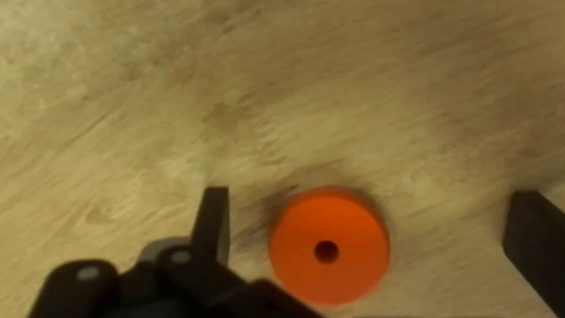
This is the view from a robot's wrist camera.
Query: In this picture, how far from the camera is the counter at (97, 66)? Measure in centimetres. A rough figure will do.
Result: Its depth is about 16 centimetres.
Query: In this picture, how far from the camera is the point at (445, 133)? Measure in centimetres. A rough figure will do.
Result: Its depth is about 16 centimetres.
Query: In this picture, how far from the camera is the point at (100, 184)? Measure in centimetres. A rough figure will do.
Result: Its depth is about 17 centimetres.
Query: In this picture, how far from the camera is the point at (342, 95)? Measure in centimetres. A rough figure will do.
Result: Its depth is about 16 centimetres.
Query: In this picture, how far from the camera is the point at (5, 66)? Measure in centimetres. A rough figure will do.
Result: Its depth is about 16 centimetres.
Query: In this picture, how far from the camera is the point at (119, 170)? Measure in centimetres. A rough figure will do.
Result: Its depth is about 17 centimetres.
